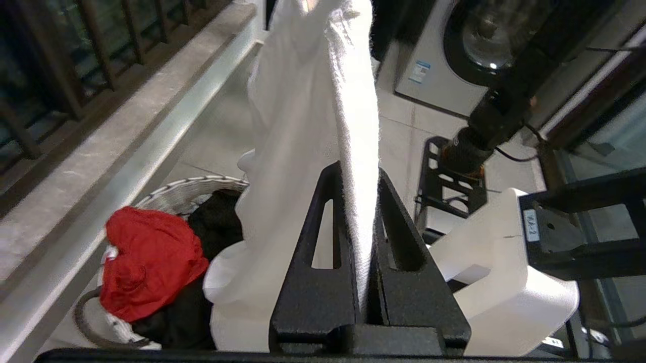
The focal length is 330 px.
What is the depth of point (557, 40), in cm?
45.9
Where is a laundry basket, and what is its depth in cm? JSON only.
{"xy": [175, 199], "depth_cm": 72.1}
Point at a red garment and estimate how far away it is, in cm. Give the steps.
Pixel: (160, 261)
Edge pixels: (151, 314), (160, 211)
Size in pixels = sqrt((160 - 151)^2 + (314 - 211)^2) = 103 px
Actual size: about 18.3 cm
Distance from the camera = focal length * actual size / size in pixels = 330 * 18.3 / 103 = 58.6 cm
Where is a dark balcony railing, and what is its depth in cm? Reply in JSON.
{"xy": [86, 47], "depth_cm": 76.4}
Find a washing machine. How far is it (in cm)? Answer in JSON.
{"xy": [476, 34], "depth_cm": 141.9}
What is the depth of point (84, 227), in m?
0.755
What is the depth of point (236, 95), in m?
1.365
